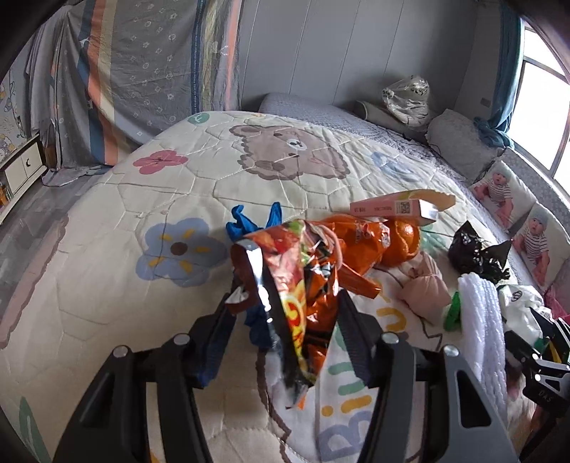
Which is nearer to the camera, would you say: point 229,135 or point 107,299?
point 107,299

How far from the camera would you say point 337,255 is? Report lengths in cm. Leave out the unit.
12.3

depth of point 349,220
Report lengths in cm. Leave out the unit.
18.7

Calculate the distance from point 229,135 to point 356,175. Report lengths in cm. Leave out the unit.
23.5

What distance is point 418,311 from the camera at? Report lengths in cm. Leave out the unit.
15.8

